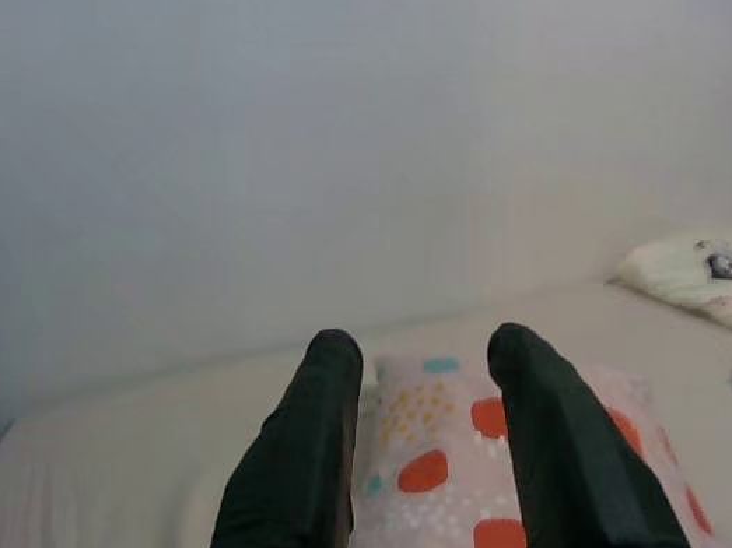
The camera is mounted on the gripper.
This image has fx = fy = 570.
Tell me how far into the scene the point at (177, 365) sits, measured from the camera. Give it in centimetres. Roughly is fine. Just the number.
96

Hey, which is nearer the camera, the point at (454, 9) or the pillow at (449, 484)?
pillow at (449, 484)

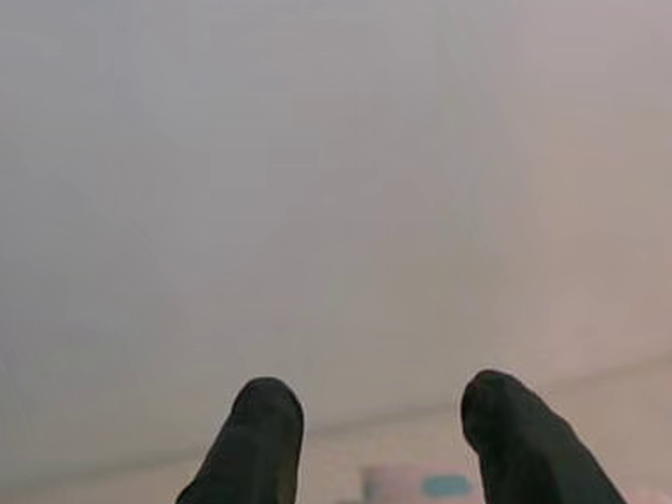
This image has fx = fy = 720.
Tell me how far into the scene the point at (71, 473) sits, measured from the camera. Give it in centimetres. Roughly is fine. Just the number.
92

